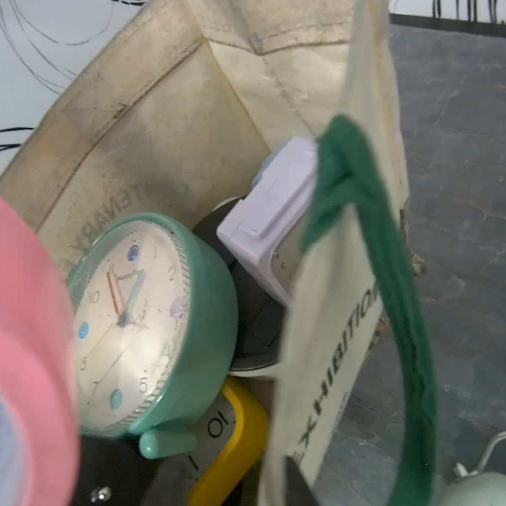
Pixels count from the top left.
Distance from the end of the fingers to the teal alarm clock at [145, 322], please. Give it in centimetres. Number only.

10.2

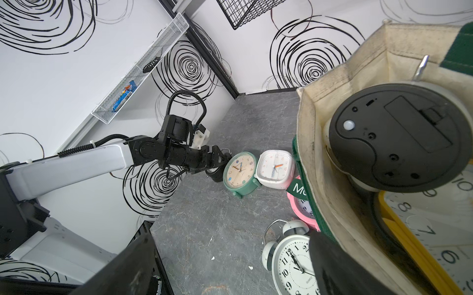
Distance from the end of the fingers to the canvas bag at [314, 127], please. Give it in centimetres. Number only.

18.1

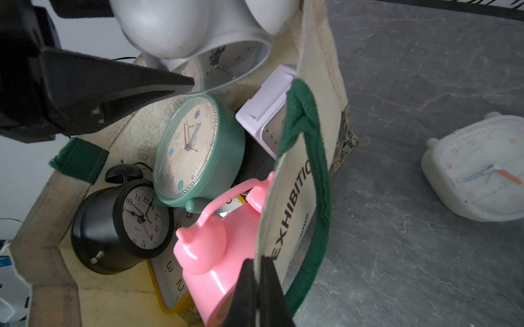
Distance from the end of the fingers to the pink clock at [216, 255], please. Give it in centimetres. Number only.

3.7

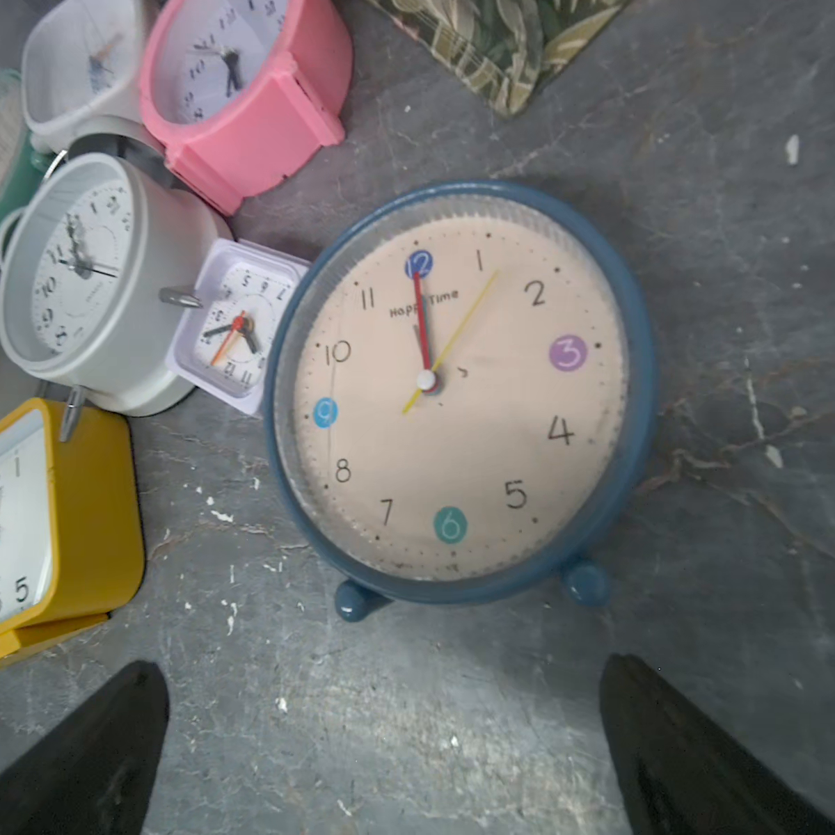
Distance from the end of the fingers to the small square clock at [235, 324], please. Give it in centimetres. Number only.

14.3

